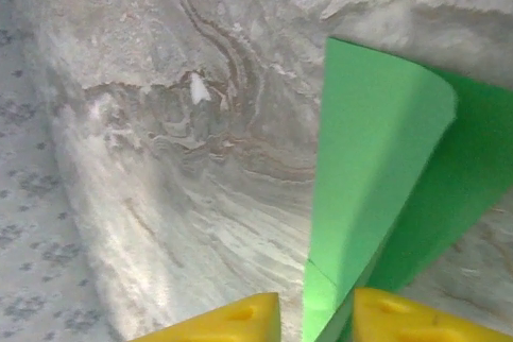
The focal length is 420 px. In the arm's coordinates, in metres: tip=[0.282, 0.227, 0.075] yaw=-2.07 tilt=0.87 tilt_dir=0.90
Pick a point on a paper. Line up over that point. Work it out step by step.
Paper: at (413, 164)
Spot straight below the gripper: (456, 227)
Gap right in the picture: about -0.016 m
Gap up in the picture: about 0.016 m
Picture right, in the arm's axes = (cos(yaw), sin(yaw)) = (cos(-2.07), sin(-2.07)) = (-0.479, -0.878)
Picture up, in the arm's axes = (-sin(yaw), cos(yaw)) = (0.878, -0.479)
Move = gap right * picture right + gap up * picture up = -0.016 * (-0.479, -0.878) + 0.016 * (0.878, -0.479) = (0.022, 0.006) m
New position = tip + move = (0.282, 0.227) + (0.022, 0.006) = (0.304, 0.233) m
Distance to move = sqrt(0.022^2 + 0.006^2) = 0.023 m
Already lined up (within 0.02 m)? 0.023 >= 0.02, so no
